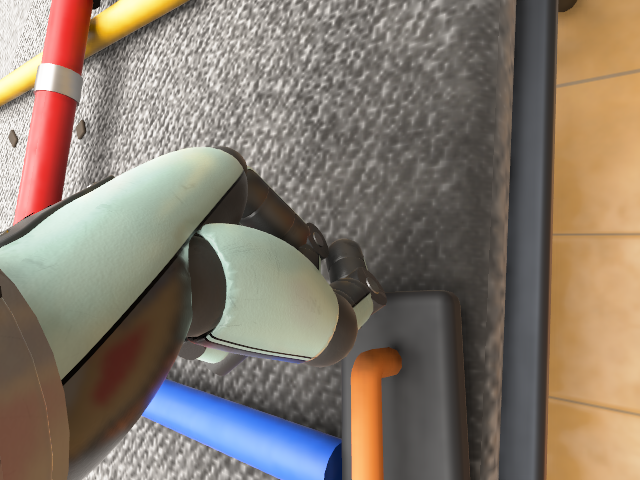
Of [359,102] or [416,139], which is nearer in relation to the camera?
[416,139]

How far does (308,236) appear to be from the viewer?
0.524ft

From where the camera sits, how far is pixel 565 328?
778 millimetres

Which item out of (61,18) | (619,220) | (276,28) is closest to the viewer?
(276,28)

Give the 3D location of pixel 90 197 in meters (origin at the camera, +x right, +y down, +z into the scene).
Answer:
(-0.045, -0.008, 0.084)

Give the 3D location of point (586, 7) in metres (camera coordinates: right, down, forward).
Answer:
(0.524, -0.457, 0.835)

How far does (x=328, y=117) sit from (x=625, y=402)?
0.770m

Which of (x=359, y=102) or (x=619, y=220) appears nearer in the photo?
(x=359, y=102)

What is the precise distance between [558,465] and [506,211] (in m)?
0.766

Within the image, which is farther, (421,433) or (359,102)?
(359,102)

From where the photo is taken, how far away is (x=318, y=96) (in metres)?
0.252

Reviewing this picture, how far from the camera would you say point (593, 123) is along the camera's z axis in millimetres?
799

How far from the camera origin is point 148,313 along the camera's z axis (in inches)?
2.73

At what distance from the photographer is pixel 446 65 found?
0.674 ft

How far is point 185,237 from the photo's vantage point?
86mm

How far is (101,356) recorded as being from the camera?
0.060 m

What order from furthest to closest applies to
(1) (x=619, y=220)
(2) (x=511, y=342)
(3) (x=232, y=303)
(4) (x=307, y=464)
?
1. (1) (x=619, y=220)
2. (2) (x=511, y=342)
3. (4) (x=307, y=464)
4. (3) (x=232, y=303)

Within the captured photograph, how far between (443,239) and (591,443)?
76.2cm

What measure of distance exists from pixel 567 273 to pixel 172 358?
0.865 m

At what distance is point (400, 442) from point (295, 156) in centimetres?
16.4

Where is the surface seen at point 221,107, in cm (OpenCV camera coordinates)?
(-7.1, -9.6, 30.6)

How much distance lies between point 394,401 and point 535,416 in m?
0.080

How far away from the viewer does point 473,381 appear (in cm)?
18.3
